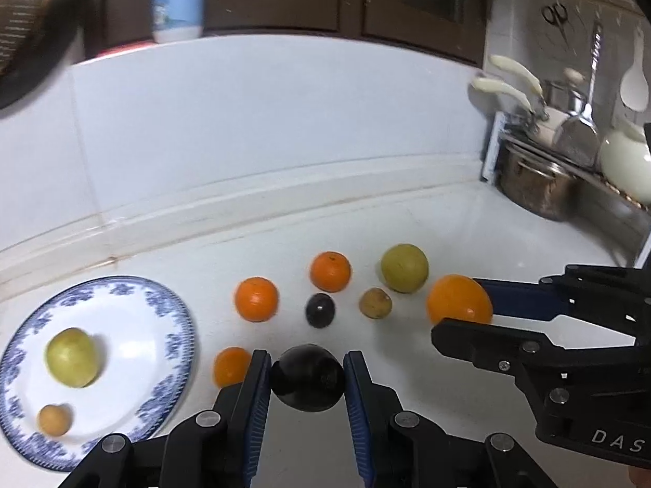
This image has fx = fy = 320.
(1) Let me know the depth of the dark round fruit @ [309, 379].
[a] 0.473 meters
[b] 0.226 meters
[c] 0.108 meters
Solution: c
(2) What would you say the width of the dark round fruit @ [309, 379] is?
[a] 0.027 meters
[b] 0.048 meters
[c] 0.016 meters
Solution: a
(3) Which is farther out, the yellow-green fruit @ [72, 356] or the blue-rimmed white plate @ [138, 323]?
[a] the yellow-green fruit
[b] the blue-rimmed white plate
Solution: b
